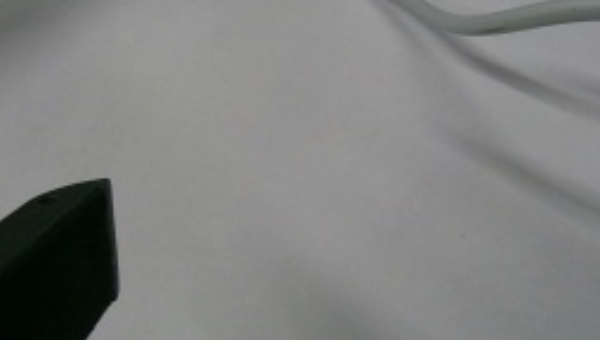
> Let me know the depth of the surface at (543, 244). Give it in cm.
16 centimeters
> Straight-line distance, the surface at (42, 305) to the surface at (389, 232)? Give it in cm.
13 centimeters
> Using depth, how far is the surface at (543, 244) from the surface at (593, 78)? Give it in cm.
7 centimeters
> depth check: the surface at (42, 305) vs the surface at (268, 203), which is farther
the surface at (268, 203)
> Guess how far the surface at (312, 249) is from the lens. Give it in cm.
19 centimeters
